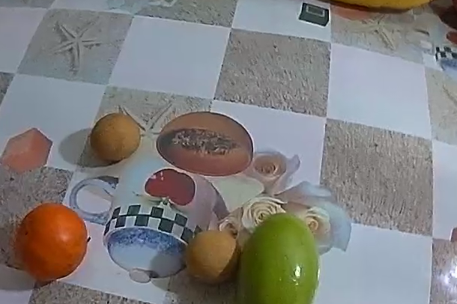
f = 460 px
**If the orange seen at (52, 240) were moved to the other side of the green mango seen at (278, 270), which way would it travel in the picture, right or left?**
right

**If the robot kept only the left half of the image, would the orange seen at (52, 240) still be visible?**
yes

